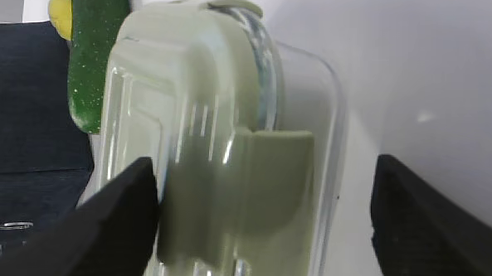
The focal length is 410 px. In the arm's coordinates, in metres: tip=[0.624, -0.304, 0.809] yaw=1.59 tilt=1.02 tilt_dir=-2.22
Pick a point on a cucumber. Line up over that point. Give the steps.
Cucumber: pixel (94, 30)
Spot straight below the gripper: (263, 183)
Offset right in the image: about -0.203 m
Offset up in the image: about 0.096 m
Image right, in the arm's axes = (cos(yaw), sin(yaw)) = (cos(1.59), sin(1.59)) = (-0.019, 1.000)
Image up, in the arm's axes = (-sin(yaw), cos(yaw)) = (-1.000, -0.019)
Move = offset right * image right + offset up * image up = -0.203 * (-0.019, 1.000) + 0.096 * (-1.000, -0.019) = (-0.092, -0.205) m
New position = tip + move = (0.624, -0.304) + (-0.092, -0.205) = (0.532, -0.509) m
Distance to move = sqrt((-0.092)^2 + (-0.205)^2) = 0.225 m
Lined up already (within 0.02 m)? 0.225 >= 0.02, so no
